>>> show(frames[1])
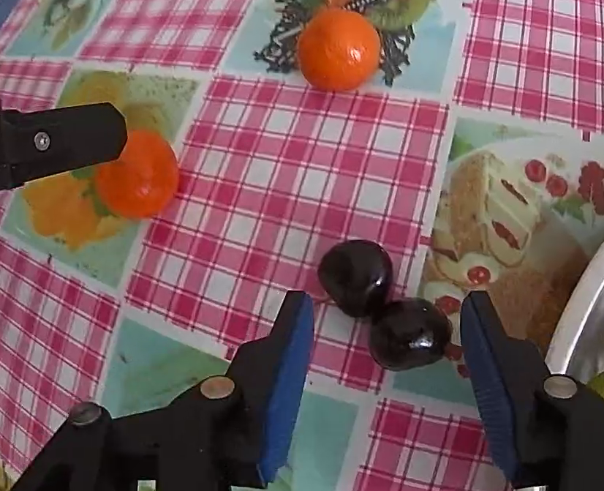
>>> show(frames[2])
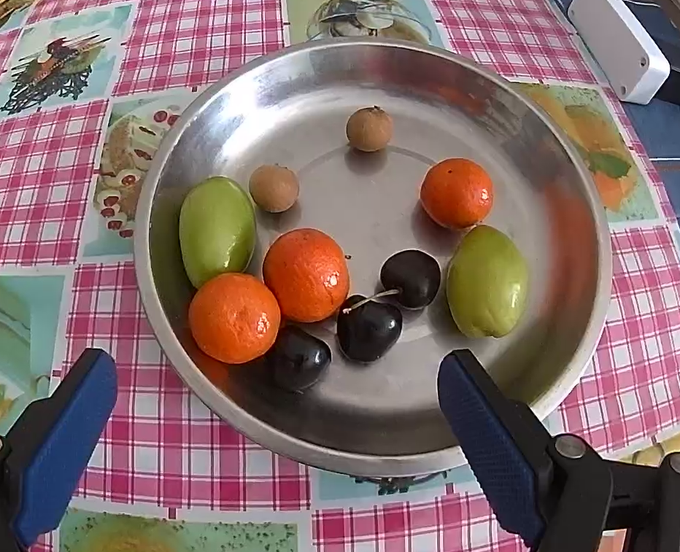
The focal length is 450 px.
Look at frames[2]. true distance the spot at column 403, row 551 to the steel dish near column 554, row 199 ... 19 centimeters
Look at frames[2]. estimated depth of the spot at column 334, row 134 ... 25 centimeters
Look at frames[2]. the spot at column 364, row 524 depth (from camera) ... 17 centimeters
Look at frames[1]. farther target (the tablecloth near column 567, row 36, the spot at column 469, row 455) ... the tablecloth near column 567, row 36
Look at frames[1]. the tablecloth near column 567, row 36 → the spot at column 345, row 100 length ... 11 centimeters
